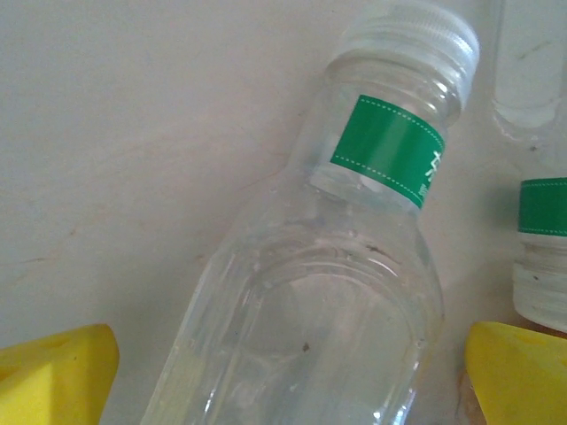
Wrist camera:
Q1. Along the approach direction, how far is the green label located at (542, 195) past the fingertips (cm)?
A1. 3.5 cm

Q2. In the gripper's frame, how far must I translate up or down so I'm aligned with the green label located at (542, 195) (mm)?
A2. 28 mm up

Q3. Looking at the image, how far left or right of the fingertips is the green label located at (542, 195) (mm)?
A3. 82 mm to the right

